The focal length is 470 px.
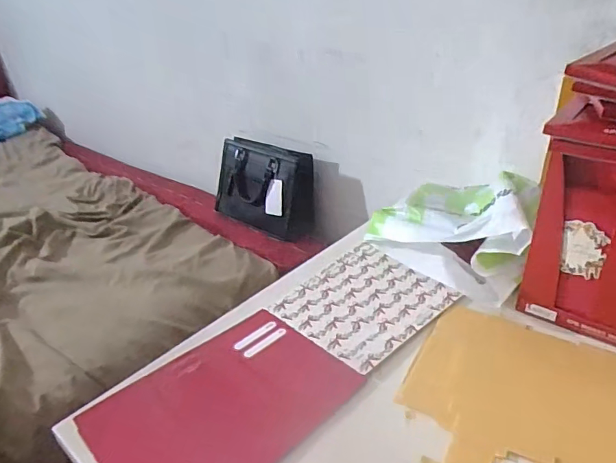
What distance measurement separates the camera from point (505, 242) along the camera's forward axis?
2.192 ft

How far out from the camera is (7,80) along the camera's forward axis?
6.205 feet

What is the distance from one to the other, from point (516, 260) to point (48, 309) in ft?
2.59

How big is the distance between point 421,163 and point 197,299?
0.52 m

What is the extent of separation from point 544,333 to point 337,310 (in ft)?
0.88

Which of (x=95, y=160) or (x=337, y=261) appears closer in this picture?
(x=337, y=261)

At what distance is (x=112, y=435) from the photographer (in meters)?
0.50

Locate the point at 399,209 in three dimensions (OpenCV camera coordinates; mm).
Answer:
(150, -36, 763)

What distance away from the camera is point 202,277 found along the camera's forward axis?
36.03 inches

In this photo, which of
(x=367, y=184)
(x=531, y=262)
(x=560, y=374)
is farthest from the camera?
(x=367, y=184)

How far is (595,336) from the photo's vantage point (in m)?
0.58

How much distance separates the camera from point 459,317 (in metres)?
0.61

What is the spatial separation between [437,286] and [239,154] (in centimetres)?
66.1

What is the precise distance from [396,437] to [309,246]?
0.72 metres

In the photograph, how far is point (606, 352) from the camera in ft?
1.88

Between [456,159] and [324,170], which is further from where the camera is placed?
[324,170]

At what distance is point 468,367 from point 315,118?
0.71 m

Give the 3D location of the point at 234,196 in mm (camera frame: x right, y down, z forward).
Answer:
(-185, -89, 1181)

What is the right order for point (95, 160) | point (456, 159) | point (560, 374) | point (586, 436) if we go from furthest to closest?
point (95, 160)
point (456, 159)
point (560, 374)
point (586, 436)

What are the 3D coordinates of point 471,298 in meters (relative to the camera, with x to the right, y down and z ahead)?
(0.225, 0.092, 0.643)

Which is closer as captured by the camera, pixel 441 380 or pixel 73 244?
pixel 441 380

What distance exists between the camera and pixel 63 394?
0.69 metres

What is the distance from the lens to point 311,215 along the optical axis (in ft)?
3.74
